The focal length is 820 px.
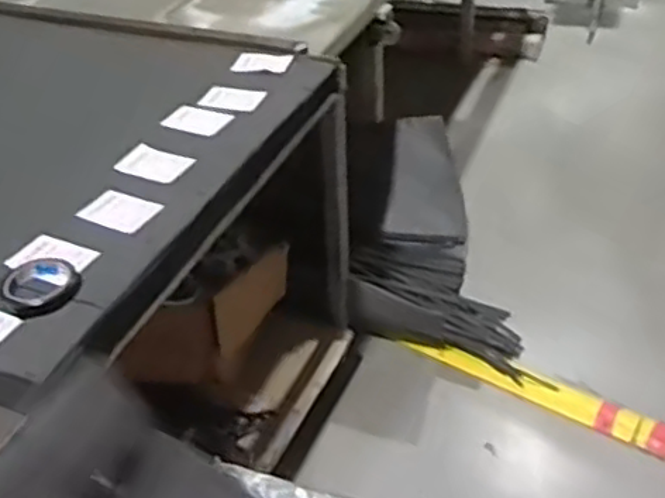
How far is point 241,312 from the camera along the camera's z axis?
1770 mm

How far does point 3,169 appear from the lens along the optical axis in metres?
1.93

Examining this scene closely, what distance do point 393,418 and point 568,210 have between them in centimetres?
105.3

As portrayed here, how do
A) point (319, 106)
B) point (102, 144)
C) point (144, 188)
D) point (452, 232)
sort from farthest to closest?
point (452, 232) > point (102, 144) > point (319, 106) > point (144, 188)

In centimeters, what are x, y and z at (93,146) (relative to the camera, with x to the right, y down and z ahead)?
(-58.7, -25.2, 195.8)

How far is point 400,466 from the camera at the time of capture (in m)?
1.89

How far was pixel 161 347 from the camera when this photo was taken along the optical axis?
1.62 metres

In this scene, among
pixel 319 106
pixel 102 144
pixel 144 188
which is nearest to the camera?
pixel 144 188

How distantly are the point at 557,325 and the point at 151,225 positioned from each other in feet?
4.63

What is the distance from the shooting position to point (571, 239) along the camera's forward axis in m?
2.54

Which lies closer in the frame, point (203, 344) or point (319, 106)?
point (319, 106)

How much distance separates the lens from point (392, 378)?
2043mm

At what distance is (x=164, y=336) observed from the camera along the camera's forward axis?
1622 millimetres

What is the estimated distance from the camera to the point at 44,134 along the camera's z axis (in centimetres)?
196.7

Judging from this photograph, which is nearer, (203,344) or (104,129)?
(203,344)

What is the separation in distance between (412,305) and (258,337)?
15.06 inches

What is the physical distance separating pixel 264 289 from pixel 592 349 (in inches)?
35.78

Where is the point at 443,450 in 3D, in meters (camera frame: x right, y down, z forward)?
(0.249, 0.456, 1.916)

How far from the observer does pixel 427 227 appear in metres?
2.36

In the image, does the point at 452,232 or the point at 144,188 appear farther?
the point at 452,232

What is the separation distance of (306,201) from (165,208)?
2.369 ft

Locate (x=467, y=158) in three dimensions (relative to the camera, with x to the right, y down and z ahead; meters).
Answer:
(0.467, -0.317, 2.866)

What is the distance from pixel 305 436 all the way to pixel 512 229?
1.09m
